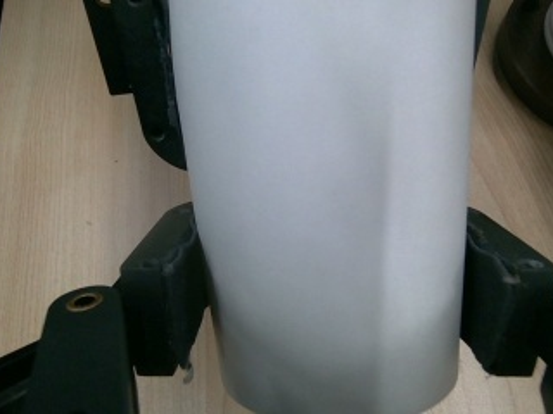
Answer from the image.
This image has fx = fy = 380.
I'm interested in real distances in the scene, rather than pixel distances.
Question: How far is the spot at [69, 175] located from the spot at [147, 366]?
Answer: 15.2 centimetres

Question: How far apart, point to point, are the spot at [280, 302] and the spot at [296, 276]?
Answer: 0.6 centimetres

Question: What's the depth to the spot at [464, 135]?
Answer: 6.3 centimetres

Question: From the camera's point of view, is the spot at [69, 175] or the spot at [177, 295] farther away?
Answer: The spot at [69, 175]

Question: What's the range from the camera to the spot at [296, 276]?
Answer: 6.4 centimetres

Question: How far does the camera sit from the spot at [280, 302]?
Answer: 6.6 centimetres

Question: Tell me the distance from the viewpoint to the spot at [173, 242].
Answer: 7.3 centimetres

